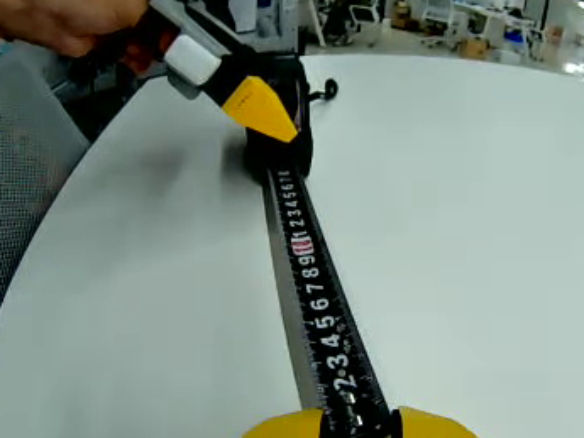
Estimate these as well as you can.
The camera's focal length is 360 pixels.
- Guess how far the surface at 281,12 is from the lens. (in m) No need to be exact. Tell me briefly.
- The surface at 281,12 has a depth from the camera of 0.91 m.
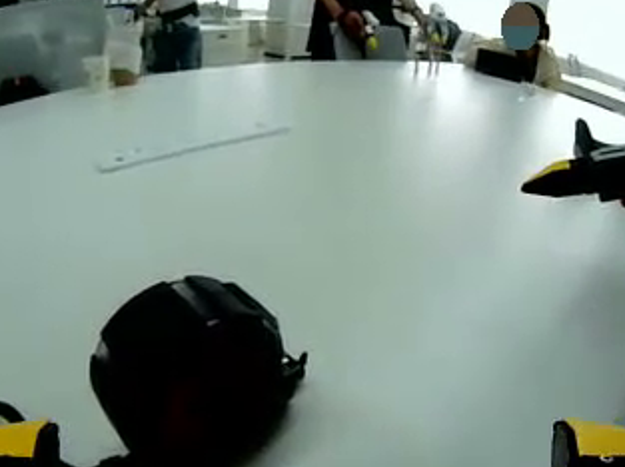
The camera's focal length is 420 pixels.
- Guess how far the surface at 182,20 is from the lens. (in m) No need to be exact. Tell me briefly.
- The surface at 182,20 has a depth from the camera of 2.47 m.
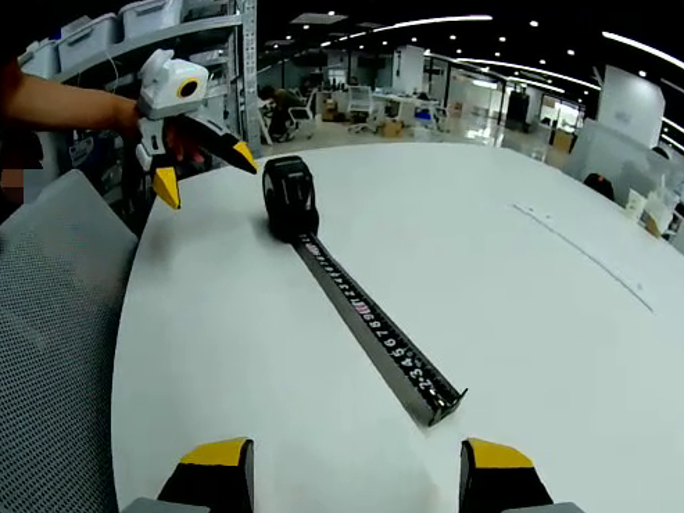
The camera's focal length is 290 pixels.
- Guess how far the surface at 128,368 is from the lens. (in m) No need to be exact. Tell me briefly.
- The surface at 128,368 has a depth from the camera of 0.17 m.
